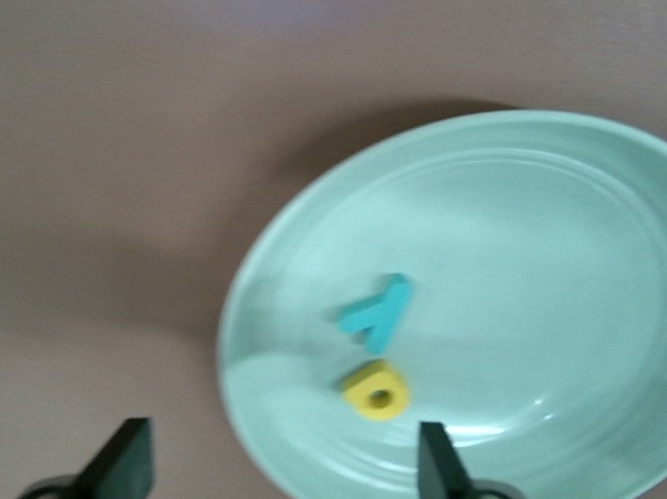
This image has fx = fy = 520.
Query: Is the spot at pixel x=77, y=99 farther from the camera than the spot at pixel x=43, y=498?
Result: Yes.
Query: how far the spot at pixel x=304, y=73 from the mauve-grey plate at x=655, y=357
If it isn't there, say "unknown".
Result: unknown
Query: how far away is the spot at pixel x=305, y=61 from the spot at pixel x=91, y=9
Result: They're about 2.8 in apart.
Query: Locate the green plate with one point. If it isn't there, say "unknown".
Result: x=586, y=236
